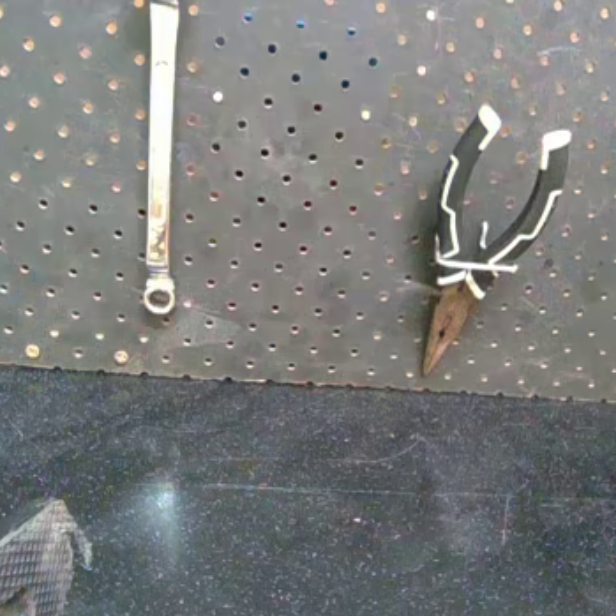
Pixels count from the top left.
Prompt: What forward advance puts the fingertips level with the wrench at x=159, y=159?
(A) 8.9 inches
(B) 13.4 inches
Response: A

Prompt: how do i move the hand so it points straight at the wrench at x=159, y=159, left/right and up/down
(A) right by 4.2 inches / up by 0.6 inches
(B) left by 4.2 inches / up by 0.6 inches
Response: B

